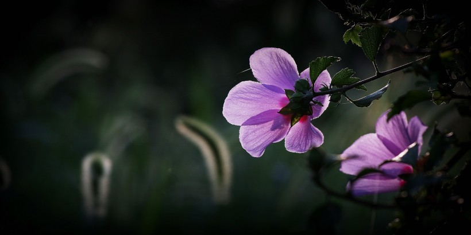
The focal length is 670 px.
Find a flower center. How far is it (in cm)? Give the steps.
Position in the image: (299, 101)
Opposite edges: (291, 125), (307, 79)
Apparent size = √((307 − 291)² + (125 − 79)²) = 49 px
Physical size ≈ 3.6 cm
Distance from the camera = focal length × physical size / apparent size = 670 × 3.6 / 49 = 49.2 cm
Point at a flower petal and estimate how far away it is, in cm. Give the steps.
Position in the image: (251, 101)
Opposite edges: (222, 109), (284, 91)
Apparent size = √((284 − 222)² + (109 − 91)²) = 65 px
Physical size ≈ 4.9 cm
Distance from the camera = focal length × physical size / apparent size = 670 × 4.9 / 65 = 50.5 cm
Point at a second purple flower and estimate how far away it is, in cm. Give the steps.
Position in the image: (381, 153)
Opposite edges: (351, 193), (414, 116)
Apparent size = √((414 − 351)² + (193 − 116)²) = 99 px
Physical size ≈ 7.3 cm
Distance from the camera = focal length × physical size / apparent size = 670 × 7.3 / 99 = 49.4 cm
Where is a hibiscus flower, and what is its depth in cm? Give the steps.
Position in the image: (270, 104)
Opposite edges: (267, 47), (286, 149)
Apparent size = √((286 − 267)² + (149 − 47)²) = 104 px
Physical size ≈ 8.1 cm
Distance from the camera = focal length × physical size / apparent size = 670 × 8.1 / 104 = 52.2 cm
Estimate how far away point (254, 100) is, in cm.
51.2
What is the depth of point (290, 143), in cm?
52.7
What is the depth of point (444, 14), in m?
0.451
